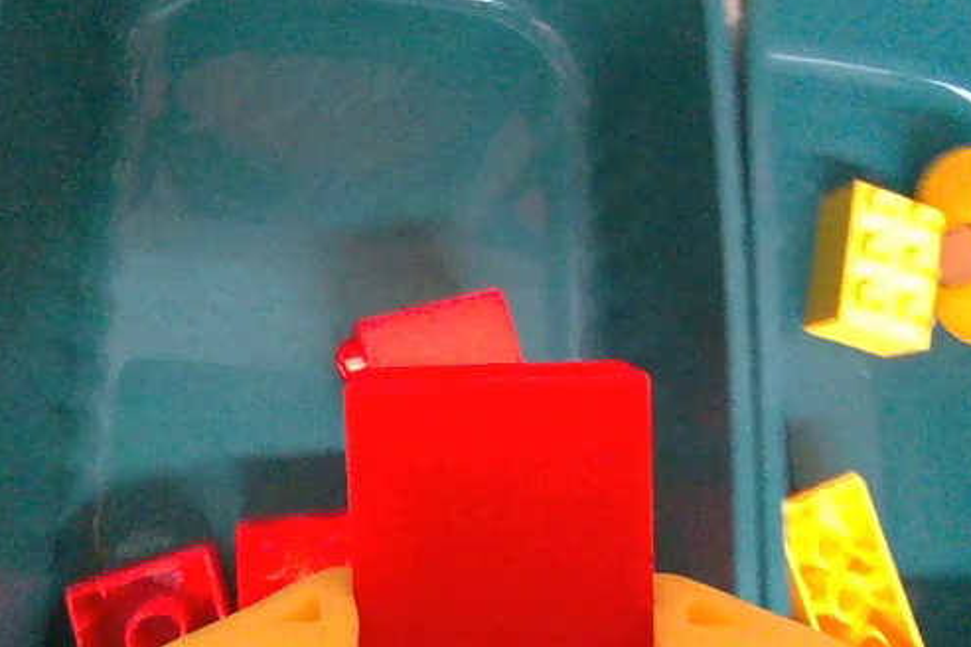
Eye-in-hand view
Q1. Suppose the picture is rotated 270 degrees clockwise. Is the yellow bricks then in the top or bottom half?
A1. top

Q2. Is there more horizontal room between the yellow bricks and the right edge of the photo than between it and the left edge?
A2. no

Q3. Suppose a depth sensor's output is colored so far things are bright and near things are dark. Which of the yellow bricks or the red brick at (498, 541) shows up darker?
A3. the red brick

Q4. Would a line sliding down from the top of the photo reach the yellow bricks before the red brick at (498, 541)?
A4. yes

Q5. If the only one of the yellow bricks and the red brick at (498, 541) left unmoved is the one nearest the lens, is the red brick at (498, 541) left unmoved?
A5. yes

